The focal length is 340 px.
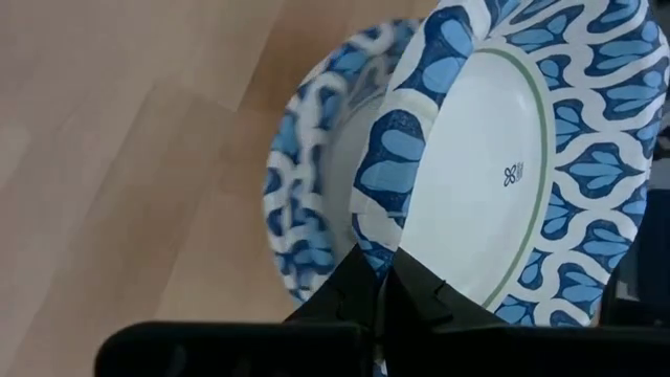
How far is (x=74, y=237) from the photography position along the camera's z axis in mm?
162

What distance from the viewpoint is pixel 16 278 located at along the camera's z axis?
0.495ft

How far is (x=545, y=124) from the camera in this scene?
16.4 cm

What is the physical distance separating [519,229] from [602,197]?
0.040 m

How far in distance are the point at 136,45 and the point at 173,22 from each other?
25mm

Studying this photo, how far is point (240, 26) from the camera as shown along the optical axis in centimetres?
20.8

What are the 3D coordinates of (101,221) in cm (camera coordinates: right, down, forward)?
(-11.8, 1.4, 16.8)

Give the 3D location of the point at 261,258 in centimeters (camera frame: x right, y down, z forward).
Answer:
(-4.7, 4.0, 20.7)

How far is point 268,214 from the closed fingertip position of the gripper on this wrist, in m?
0.055

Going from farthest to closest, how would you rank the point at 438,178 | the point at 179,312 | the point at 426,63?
1. the point at 179,312
2. the point at 438,178
3. the point at 426,63

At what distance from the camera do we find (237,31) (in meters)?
0.207

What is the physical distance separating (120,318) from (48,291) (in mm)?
33

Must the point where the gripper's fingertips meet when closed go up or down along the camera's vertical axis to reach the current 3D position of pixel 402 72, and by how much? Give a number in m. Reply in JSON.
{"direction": "up", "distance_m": 0.049}

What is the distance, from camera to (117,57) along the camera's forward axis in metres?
0.175

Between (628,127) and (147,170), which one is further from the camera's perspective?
(147,170)

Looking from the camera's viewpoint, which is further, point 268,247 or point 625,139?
point 268,247

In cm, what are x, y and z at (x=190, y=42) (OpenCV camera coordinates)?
(-8.5, -8.6, 19.3)

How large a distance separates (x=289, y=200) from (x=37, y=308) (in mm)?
129

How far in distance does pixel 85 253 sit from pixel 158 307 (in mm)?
44

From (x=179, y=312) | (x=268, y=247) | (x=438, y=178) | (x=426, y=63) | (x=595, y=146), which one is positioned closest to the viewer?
(x=426, y=63)

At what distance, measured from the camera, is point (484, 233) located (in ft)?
0.539

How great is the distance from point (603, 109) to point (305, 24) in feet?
0.592

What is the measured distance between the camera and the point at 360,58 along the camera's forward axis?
0.131m

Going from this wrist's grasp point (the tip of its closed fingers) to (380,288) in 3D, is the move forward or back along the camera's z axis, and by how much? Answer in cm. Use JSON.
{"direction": "back", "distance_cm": 3.1}

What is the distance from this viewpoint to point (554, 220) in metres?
0.171

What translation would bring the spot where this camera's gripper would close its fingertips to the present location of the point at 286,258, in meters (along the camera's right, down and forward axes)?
(-0.032, 0.008, 0.032)

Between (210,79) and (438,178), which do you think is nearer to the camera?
(438,178)
